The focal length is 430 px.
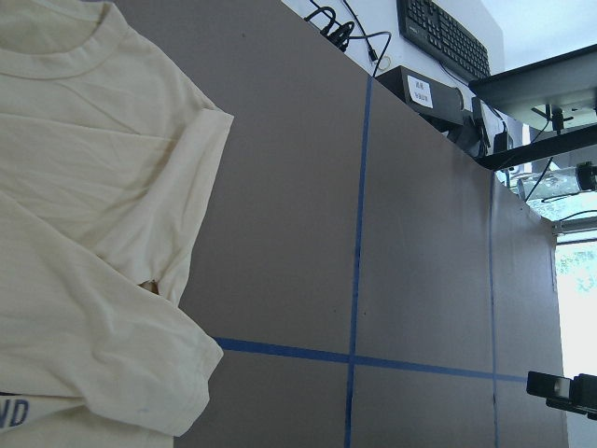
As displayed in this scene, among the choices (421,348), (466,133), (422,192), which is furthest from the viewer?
(466,133)

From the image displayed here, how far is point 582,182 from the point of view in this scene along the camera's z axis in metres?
1.02

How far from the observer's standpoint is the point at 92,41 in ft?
1.15

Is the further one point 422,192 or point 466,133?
point 466,133

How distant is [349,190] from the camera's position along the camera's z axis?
0.56 m

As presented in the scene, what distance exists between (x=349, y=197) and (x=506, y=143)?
808mm

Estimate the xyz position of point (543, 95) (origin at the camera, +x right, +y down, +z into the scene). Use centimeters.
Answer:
(46.1, -24.7, 81.7)

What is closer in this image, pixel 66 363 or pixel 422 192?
pixel 66 363

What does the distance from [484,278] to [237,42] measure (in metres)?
0.61

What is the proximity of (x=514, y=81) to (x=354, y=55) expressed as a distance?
29.1 cm

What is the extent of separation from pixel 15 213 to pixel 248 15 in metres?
0.32

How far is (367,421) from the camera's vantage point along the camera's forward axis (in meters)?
0.52

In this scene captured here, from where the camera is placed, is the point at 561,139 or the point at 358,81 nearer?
the point at 358,81

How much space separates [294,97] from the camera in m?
0.51

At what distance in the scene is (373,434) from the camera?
0.52m

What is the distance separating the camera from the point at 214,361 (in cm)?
37.5

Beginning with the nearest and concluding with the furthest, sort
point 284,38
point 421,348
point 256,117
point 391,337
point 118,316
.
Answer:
point 118,316 < point 256,117 < point 284,38 < point 391,337 < point 421,348

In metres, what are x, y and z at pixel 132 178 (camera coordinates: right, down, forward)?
(-0.136, -0.039, 0.356)

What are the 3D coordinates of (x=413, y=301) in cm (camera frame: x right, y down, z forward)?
(16.5, 10.8, 62.5)

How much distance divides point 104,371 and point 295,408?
208 mm

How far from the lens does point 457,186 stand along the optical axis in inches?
30.81

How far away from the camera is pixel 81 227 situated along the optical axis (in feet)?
1.06

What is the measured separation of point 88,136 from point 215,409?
0.25m
